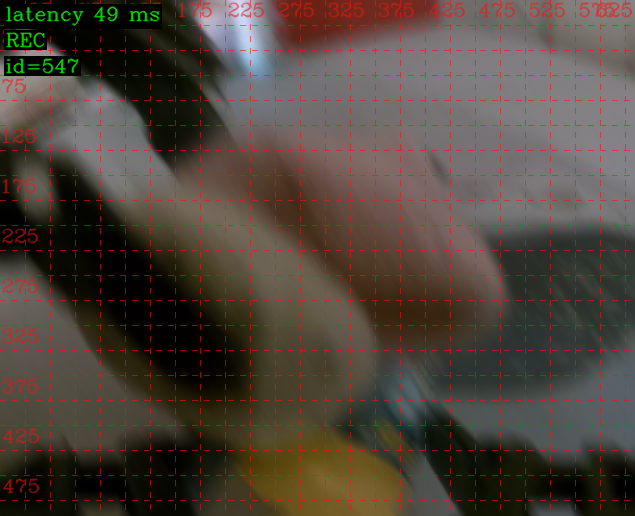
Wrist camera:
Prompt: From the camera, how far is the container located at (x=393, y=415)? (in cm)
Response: 12 cm.

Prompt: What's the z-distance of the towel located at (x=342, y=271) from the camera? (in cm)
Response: 9 cm.

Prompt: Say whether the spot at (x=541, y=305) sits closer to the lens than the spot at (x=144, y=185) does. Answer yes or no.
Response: Yes.

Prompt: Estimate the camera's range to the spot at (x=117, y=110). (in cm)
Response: 61 cm.

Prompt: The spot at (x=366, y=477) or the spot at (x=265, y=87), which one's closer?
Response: The spot at (x=366, y=477).

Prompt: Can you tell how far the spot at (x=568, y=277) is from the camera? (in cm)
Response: 25 cm.

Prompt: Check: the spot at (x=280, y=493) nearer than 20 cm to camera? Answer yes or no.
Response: Yes.

